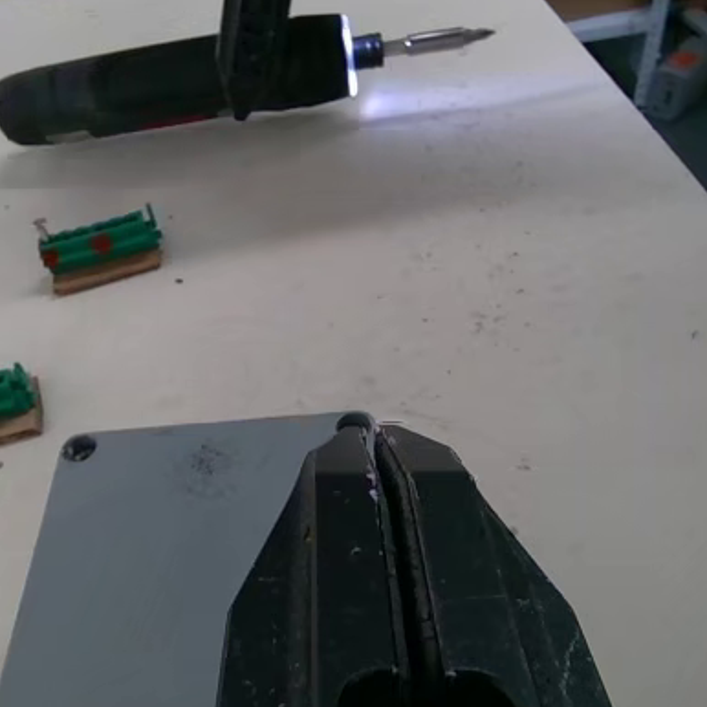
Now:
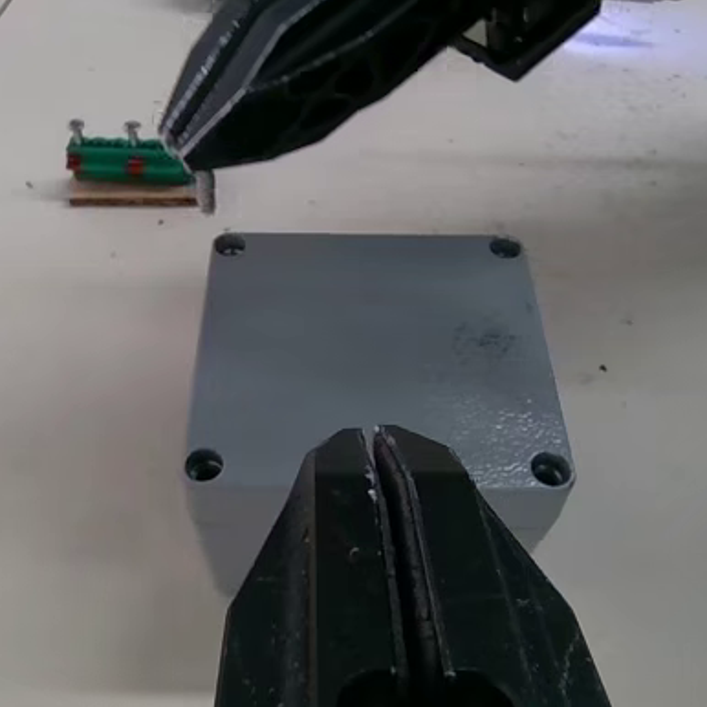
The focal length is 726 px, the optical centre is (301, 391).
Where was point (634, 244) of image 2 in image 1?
[515, 368]
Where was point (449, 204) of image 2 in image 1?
[311, 368]
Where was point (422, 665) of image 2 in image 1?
on the gripper
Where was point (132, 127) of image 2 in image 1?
out of view
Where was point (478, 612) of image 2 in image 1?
on the gripper
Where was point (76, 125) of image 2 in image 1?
out of view
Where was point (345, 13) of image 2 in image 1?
moved
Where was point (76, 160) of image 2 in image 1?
out of view
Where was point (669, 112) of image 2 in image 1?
[521, 205]
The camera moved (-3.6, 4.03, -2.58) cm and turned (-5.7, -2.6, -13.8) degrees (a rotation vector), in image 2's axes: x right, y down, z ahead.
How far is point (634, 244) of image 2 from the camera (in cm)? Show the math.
In image 1: (515, 368)
Lens distortion: small
With the camera's turn undone = (515, 368) rotated by (5.7, 2.6, 13.8) degrees = (560, 352)
Disparity in y = 352 - 244 = 108 px
Pixels from centre = 352 - 391 = -39 px
Depth = (focal length * move down - pixels from centre * move ahead) / disparity = (726 * 4.03 - (-39) * (-2.58)) / 108 = (2925.78 - 100.62) / 108 = 2825.16 / 108 = 26.2 cm
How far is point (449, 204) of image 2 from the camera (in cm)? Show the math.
In image 1: (311, 368)
Lens distortion: small
With the camera's turn undone = (311, 368) rotated by (5.7, 2.6, 13.8) degrees = (358, 303)
Disparity in y = 303 - 204 = 99 px
Pixels from centre = 303 - 391 = -88 px
Depth = (focal length * move down - pixels from centre * move ahead) / disparity = (726 * 4.03 - (-88) * (-2.58)) / 99 = (2925.78 - 227.04) / 99 = 2698.74 / 99 = 27.3 cm
